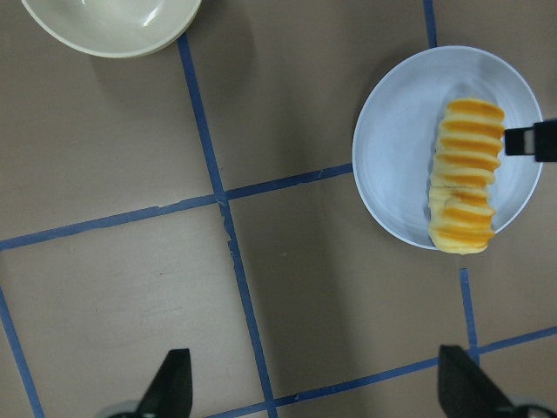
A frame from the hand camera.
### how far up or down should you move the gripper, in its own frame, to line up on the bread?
up by 3.7 inches

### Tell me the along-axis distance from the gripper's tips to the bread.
roughly 9.3 inches

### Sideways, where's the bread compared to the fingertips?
right by 6.5 inches

